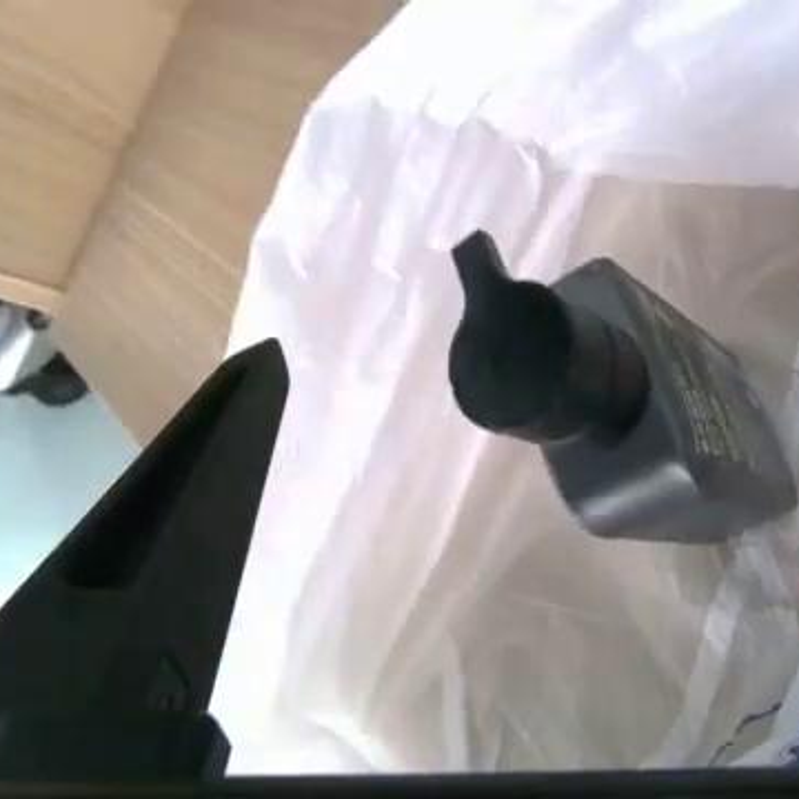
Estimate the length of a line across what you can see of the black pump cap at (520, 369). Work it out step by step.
True span ≈ 3.0 cm
Edge pixels: (481, 425), (567, 304)
Span in pixels = √((567 − 481)² + (425 − 304)²) = 148 px
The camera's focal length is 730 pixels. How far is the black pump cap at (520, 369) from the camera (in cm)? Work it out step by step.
Distance from the camera = focal length × true span ÷ span in pixels = 730 × 3.0 ÷ 148 = 14.8 cm
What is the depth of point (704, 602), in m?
0.23
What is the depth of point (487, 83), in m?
0.18
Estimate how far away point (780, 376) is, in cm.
23.5
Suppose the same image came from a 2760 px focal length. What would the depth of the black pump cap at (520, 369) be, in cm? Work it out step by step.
Distance from the camera = focal length × true span ÷ span in pixels = 2760 × 3.0 ÷ 148 = 55.9 cm
